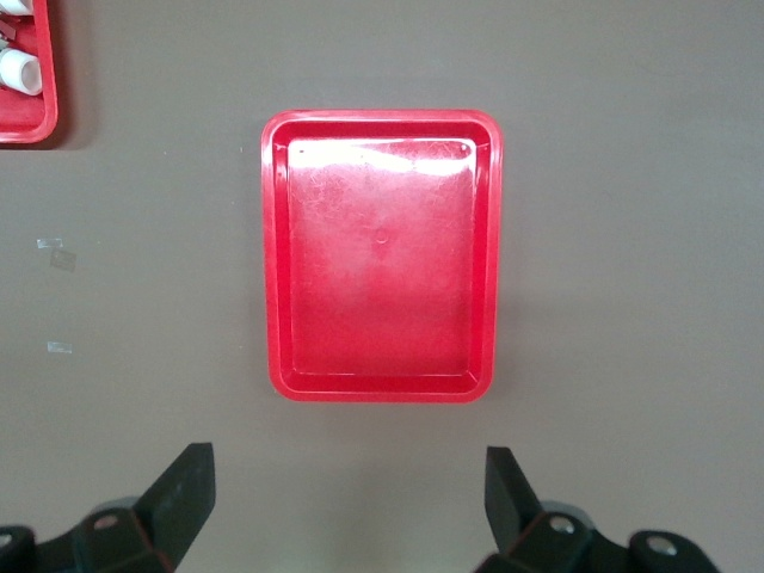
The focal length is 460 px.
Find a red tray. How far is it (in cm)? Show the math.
Pixel: (383, 199)
Edge pixels: (382, 111), (382, 400)
Apparent size = 400 − 111 = 289 px
Actual size ≈ 33.0 cm
Distance from the camera = focal length × actual size ÷ apparent size = 460 × 33.0 ÷ 289 = 52.5 cm
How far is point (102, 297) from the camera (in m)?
0.568
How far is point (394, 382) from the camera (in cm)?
56.5
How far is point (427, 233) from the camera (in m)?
0.546
